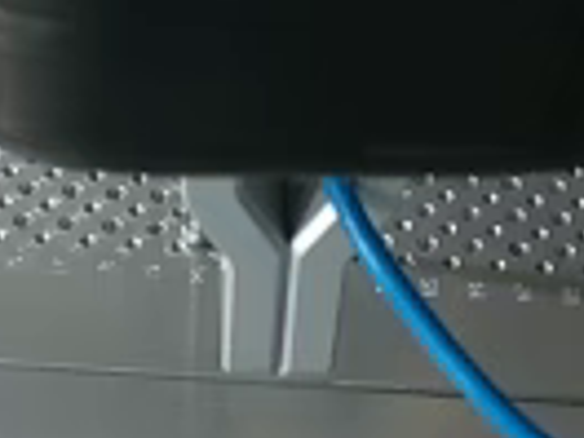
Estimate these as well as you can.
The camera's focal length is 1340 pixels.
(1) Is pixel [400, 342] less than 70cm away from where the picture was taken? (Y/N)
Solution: Y.
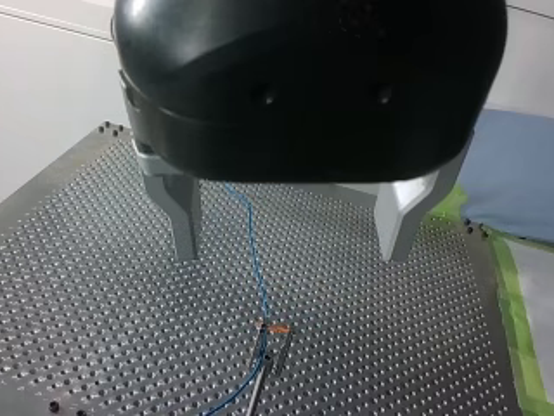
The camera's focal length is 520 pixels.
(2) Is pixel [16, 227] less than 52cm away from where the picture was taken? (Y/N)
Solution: N.
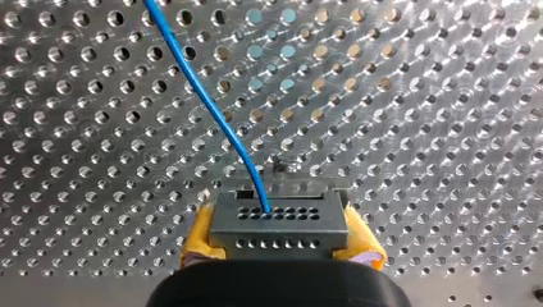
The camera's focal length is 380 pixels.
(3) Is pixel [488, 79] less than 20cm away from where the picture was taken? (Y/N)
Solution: N.
